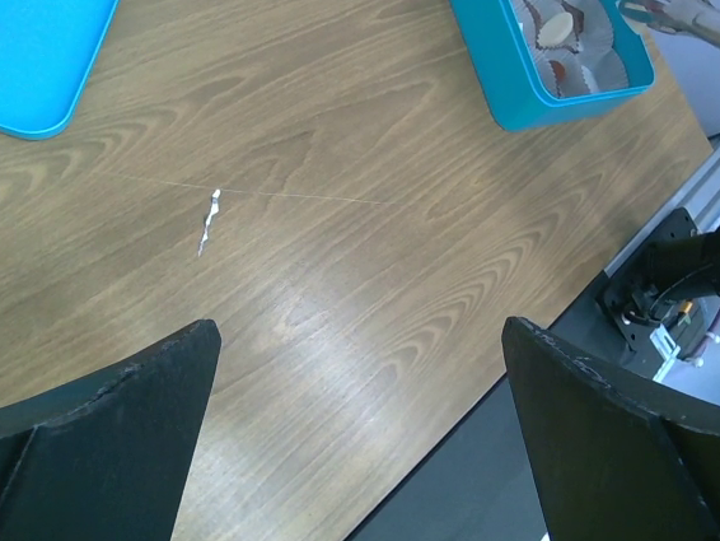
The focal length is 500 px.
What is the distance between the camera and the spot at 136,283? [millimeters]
304 millimeters

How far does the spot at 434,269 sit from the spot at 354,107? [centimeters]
14.6 centimeters

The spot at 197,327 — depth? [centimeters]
13.5 centimeters

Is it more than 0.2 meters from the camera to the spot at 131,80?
yes

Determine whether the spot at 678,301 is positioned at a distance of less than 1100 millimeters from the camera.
yes

